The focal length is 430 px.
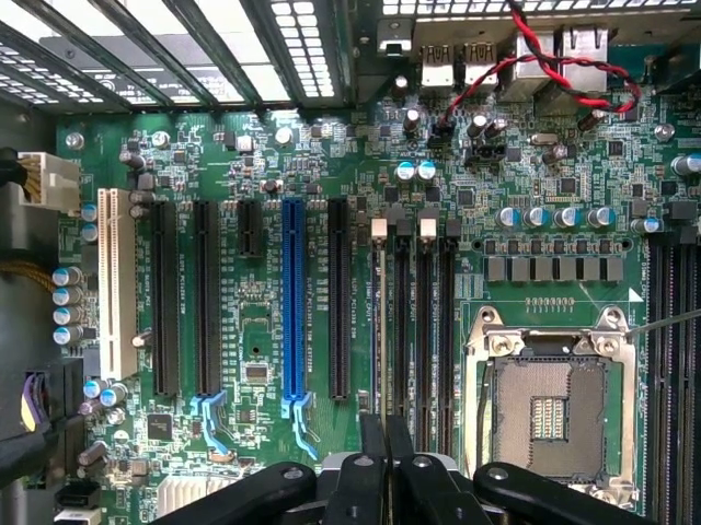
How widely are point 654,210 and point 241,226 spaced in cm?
18.4

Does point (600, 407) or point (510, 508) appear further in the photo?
point (600, 407)

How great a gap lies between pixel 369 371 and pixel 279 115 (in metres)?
0.125

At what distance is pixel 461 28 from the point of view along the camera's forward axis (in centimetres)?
16.3

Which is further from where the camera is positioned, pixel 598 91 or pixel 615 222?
pixel 615 222

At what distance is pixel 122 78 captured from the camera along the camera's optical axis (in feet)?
0.541

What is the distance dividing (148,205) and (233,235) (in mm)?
41

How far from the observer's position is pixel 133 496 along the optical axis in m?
0.205

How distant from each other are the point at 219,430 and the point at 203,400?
2.0 cm

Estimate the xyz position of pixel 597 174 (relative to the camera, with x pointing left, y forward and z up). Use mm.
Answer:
(-111, 191, 42)

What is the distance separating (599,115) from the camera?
0.179 m

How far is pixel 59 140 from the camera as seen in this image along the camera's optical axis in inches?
7.93

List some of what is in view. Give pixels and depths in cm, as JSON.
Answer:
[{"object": "square silver processor socket", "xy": [548, 410], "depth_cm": 19.4}]

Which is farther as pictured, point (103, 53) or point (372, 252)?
point (372, 252)

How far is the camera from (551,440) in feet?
0.634

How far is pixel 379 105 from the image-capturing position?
19.5 centimetres

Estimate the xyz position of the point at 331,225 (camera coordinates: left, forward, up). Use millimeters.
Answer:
(8, 191, 18)

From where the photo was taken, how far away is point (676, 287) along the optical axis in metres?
0.189
